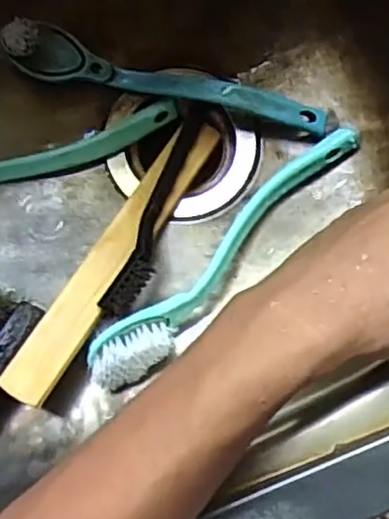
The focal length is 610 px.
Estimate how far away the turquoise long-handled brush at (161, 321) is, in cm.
41.2
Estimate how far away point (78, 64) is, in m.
0.407
